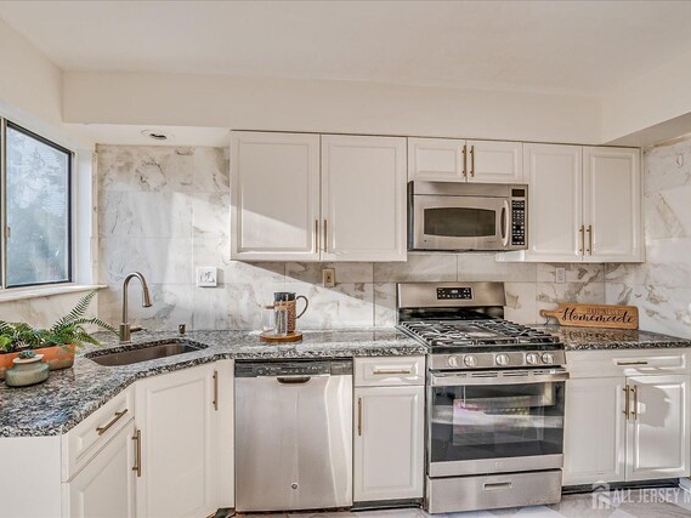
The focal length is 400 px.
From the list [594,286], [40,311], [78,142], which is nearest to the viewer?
[40,311]

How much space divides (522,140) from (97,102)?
2.42 meters

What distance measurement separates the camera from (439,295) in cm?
267

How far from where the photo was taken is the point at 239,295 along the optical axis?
2587 mm

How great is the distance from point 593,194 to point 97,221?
10.2 feet

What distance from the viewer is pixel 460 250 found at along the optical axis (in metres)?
2.45

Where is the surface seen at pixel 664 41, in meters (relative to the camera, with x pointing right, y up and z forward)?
(1.48, 1.01, 1.93)

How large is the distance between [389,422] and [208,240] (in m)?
1.55

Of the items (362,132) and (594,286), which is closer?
(362,132)

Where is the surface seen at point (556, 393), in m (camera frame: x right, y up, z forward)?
(1.10, -0.70, 2.14)

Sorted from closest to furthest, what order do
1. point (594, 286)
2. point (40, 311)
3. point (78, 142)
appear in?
point (40, 311) < point (78, 142) < point (594, 286)

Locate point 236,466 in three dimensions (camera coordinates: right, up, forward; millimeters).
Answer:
(-545, -1031, 1986)

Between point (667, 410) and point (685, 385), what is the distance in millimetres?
178

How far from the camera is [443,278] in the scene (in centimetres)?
275

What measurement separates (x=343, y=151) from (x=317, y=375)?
1.25m

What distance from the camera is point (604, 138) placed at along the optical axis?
2527mm

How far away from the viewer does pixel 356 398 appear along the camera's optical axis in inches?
80.9

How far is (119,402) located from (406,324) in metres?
1.65

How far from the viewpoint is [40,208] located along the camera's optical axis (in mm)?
2137

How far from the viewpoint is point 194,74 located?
2177 millimetres

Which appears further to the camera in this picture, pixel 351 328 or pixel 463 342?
pixel 351 328

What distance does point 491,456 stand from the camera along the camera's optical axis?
2098 millimetres
